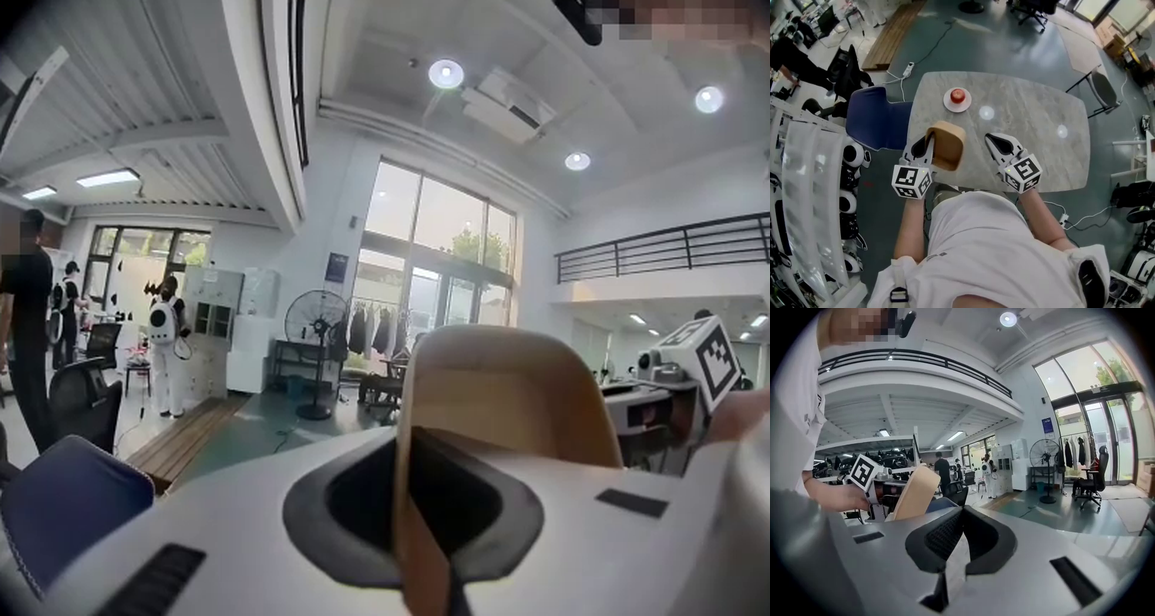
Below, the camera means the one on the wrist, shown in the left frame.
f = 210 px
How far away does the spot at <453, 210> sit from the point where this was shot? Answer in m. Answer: 4.466 metres
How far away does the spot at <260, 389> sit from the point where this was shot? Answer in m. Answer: 2.572 metres
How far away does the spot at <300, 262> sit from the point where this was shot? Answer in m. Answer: 3.326 metres
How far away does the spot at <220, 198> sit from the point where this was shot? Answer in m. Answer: 2.726 metres
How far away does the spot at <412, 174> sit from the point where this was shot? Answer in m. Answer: 4.231 metres
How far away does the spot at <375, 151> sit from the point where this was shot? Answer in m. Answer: 3.806 metres
